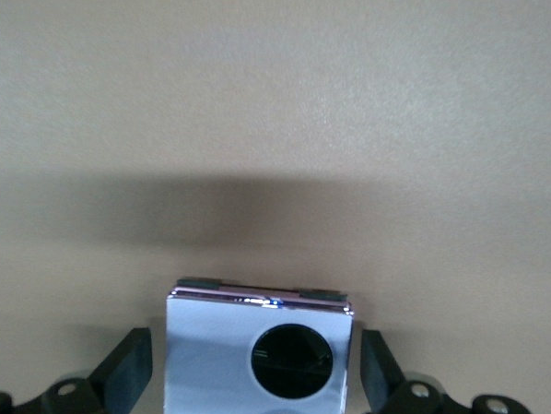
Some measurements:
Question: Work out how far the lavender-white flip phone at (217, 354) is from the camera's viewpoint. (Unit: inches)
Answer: ~5.5 inches

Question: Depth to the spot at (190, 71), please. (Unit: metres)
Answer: ~0.145 metres

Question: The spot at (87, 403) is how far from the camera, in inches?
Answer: ~3.9 inches

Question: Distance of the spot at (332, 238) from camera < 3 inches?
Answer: no

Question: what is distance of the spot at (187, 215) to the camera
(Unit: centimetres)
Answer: ~15.3 centimetres

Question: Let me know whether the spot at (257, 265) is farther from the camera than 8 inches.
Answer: no

